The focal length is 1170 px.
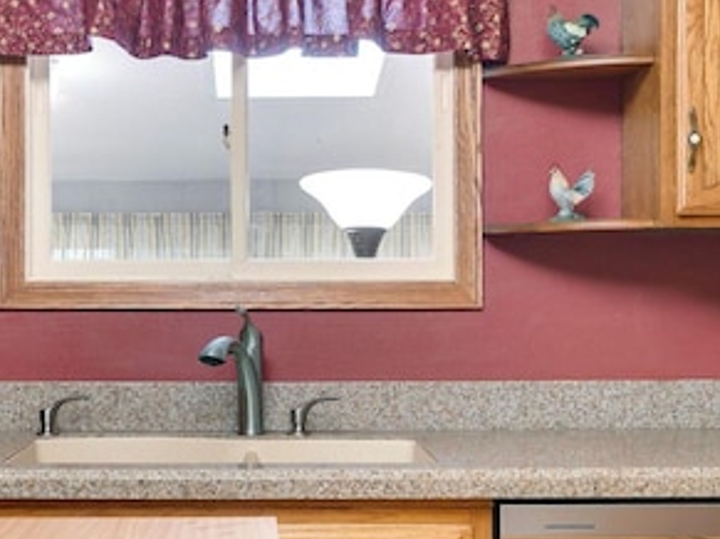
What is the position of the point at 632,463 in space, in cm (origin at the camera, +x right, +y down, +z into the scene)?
(47, 34, 213)

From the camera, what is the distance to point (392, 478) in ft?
6.69

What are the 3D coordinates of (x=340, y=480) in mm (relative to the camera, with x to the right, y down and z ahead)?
(-36, 364, 2038)

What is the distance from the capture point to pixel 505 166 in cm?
268

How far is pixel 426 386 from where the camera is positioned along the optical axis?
2.65 m

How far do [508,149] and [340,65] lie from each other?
0.43m

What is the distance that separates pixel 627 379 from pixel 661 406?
0.31 feet

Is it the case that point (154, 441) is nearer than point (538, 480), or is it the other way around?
point (538, 480)

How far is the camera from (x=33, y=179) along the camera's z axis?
2610 mm

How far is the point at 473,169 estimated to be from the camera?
2.66 metres

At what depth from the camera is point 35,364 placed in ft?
8.47

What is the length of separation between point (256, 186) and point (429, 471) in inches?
35.8

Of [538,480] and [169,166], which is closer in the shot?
[538,480]

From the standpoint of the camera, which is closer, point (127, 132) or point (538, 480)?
point (538, 480)

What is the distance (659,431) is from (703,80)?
766mm

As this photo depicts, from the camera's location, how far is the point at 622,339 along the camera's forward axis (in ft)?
8.87

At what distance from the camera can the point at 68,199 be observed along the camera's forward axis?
265 cm

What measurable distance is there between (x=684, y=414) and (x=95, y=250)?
54.0 inches

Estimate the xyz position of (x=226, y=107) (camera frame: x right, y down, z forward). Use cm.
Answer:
(-31, -38, 268)

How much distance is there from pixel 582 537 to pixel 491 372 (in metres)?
0.66

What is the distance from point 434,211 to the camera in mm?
2699
